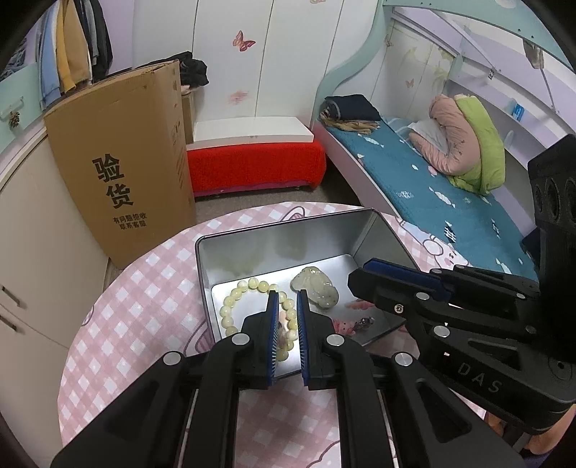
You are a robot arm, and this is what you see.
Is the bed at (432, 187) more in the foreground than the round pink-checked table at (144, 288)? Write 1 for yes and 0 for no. 0
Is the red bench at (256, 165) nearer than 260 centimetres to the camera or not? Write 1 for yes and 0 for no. 1
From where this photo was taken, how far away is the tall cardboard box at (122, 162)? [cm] 52.6 centimetres
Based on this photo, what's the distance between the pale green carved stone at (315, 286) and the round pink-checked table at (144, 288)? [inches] 6.3 inches
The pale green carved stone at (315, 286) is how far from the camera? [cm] 19.3 centimetres
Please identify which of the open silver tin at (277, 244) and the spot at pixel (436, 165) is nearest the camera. the open silver tin at (277, 244)
